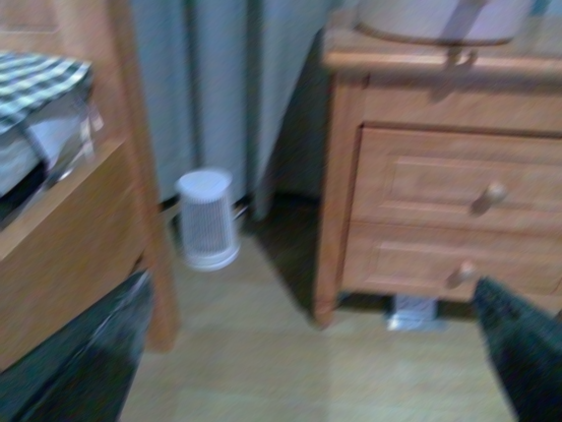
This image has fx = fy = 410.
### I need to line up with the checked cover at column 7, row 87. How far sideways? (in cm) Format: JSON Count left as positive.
{"left_cm": 23.9}

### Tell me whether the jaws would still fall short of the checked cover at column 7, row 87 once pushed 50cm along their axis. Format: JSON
{"value": false}

